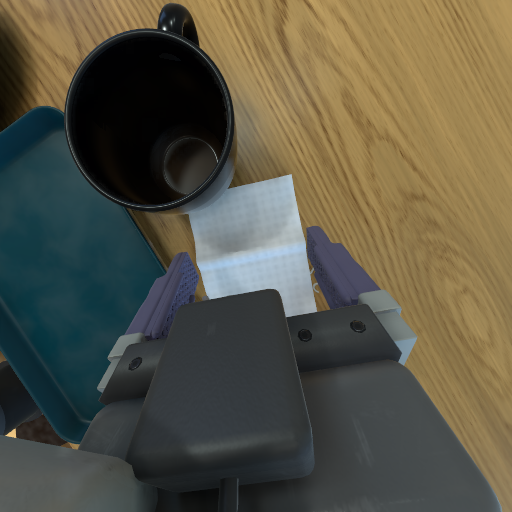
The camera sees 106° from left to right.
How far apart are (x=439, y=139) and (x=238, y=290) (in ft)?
0.768

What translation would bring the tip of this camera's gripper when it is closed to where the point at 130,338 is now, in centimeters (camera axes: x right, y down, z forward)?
(-5.3, 4.0, -6.9)

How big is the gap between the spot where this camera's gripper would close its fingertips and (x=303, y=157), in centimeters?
10.8

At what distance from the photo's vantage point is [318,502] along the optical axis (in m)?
0.036

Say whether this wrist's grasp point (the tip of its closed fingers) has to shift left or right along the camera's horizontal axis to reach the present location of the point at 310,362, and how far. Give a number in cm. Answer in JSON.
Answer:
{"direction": "right", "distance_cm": 2.2}

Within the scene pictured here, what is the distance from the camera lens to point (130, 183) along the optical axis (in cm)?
15.4

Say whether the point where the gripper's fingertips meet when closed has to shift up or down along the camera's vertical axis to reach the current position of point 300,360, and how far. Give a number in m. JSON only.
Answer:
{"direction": "down", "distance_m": 0.034}

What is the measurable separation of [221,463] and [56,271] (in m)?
0.264

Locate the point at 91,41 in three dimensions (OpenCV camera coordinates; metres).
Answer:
(-0.157, -0.205, 0.183)

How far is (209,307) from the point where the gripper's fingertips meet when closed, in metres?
0.106

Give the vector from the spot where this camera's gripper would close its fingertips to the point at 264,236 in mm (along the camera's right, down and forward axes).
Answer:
(14, -17, 27)

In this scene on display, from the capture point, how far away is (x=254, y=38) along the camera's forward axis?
17.6cm

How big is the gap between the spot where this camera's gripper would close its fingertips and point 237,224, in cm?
4.4

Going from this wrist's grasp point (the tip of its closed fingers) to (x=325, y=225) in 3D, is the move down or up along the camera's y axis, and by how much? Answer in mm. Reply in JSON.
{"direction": "up", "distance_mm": 28}

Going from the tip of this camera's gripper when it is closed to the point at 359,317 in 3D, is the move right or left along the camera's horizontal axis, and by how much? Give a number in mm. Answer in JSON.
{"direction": "right", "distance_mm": 41}

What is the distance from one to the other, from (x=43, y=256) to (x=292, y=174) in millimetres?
267

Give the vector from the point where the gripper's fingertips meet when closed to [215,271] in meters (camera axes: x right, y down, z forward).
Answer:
(-0.035, 0.017, 0.032)

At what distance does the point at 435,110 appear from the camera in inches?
6.84

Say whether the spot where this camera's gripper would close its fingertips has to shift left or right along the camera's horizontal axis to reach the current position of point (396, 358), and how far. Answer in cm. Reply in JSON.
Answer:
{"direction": "right", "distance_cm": 4.7}

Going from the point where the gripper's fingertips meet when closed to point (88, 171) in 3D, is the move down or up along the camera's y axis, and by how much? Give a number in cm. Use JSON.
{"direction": "up", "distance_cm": 5.1}
